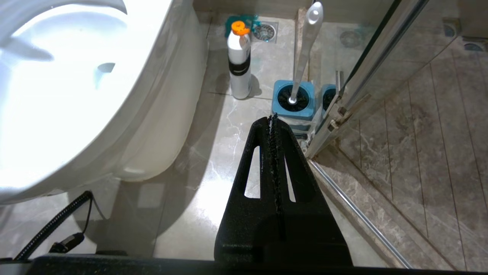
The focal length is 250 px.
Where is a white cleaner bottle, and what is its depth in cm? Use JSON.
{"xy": [238, 40], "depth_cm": 60.1}
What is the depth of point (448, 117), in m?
0.735
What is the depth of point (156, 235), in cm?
65.1
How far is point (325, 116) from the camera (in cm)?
49.8
